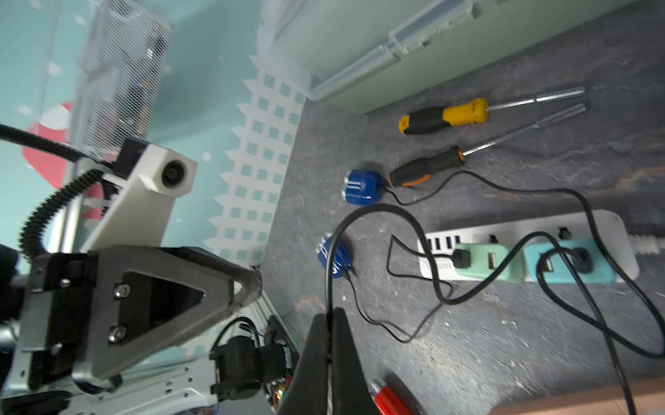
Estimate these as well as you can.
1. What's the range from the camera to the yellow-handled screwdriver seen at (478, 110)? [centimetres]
26.0
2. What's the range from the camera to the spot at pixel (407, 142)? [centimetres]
35.4
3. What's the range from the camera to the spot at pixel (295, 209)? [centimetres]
58.1
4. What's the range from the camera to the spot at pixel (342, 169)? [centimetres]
46.5
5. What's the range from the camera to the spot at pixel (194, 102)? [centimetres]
56.4
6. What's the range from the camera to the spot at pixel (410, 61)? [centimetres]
27.3
